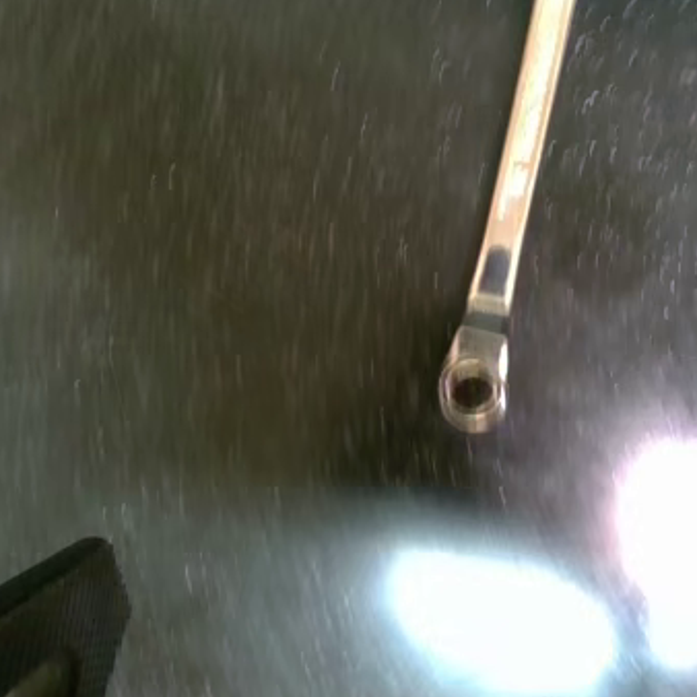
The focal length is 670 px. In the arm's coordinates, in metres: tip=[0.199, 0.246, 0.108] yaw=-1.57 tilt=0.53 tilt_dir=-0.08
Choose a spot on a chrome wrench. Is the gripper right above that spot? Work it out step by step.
Chrome wrench: at (473, 380)
Where the gripper would land: (436, 476)
Gap right in the image ≈ 0.010 m
Gap up in the image ≈ 0.028 m
Image right, in the arm's axes = (cos(yaw), sin(yaw)) = (cos(-1.57), sin(-1.57)) = (0.001, -1.000)
Image up, in the arm's axes = (-sin(yaw), cos(yaw)) = (1.000, 0.001)
Move = gap right × image right + gap up × image up = 0.010 × (0.001, -1.000) + 0.028 × (1.000, 0.001) = (0.028, -0.010) m
Target = tip + move = (0.199, 0.246) + (0.028, -0.010) = (0.227, 0.236) m
Distance to move = √(0.028² + (-0.010)²) = 0.030 m
Lined up (within 0.02 m)? 0.030 ≥ 0.02, so no
